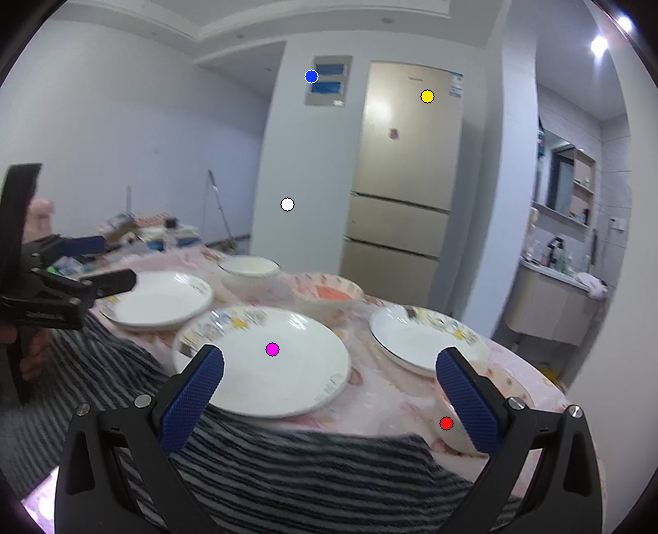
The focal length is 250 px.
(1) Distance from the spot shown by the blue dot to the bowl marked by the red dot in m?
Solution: 2.26m
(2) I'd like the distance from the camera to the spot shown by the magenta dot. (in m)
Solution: 0.31m
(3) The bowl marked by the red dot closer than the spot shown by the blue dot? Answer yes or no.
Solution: Yes
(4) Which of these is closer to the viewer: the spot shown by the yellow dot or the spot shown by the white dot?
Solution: The spot shown by the yellow dot
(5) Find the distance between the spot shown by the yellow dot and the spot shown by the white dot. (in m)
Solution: 1.33m
